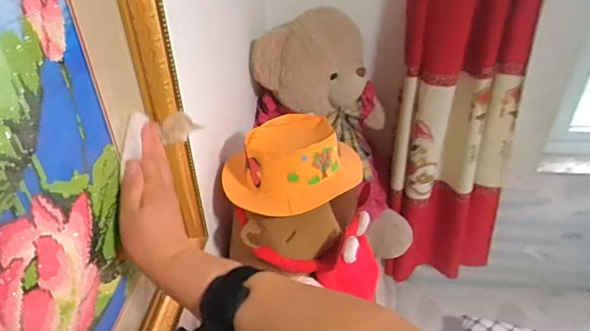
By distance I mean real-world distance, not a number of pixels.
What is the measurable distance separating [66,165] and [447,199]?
894mm

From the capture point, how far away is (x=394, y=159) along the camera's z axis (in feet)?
3.476

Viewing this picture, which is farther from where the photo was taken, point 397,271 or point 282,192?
point 397,271

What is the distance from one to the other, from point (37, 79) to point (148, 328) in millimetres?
293

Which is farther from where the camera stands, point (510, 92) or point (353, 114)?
point (353, 114)

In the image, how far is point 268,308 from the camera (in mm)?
366

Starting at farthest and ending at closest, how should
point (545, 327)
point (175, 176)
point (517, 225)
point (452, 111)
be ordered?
point (517, 225) > point (545, 327) > point (452, 111) > point (175, 176)

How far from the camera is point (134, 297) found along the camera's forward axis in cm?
47.5

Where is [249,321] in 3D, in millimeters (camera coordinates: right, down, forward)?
(-36, 124, 367)

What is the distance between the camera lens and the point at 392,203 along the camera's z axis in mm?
1120

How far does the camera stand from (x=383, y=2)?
939 millimetres

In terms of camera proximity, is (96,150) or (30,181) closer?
(30,181)

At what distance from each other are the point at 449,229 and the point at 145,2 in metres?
0.915

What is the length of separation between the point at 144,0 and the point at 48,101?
0.156 meters

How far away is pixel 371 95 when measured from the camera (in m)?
1.013

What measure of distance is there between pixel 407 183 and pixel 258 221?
1.573ft

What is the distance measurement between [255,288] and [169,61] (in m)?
0.255

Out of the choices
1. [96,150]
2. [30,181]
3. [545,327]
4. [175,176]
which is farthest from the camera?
[545,327]

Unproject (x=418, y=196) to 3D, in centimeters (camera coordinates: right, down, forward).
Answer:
(28.0, 7.0, 104.7)

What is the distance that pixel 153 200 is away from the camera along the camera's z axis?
434mm

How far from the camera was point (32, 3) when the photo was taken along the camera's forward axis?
310 millimetres

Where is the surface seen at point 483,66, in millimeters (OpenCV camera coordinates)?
(367, -193, 900)

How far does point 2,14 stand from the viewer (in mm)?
288
